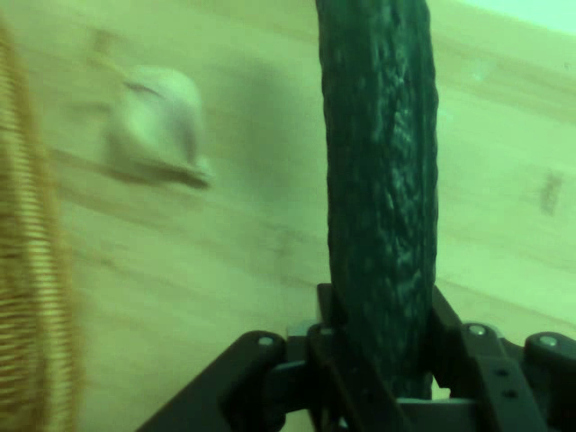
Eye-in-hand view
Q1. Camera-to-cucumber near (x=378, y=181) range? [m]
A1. 0.147

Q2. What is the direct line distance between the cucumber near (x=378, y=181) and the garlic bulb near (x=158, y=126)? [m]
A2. 0.136

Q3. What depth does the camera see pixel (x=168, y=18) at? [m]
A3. 0.290

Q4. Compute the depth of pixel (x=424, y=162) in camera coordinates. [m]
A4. 0.150

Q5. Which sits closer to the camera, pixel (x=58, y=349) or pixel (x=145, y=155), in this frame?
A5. pixel (x=58, y=349)

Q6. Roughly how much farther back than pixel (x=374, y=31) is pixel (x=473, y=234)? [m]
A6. 0.138

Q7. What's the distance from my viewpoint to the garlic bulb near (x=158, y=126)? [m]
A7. 0.249

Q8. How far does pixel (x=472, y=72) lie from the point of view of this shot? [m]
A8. 0.284

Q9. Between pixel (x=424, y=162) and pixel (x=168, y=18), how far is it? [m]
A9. 0.195

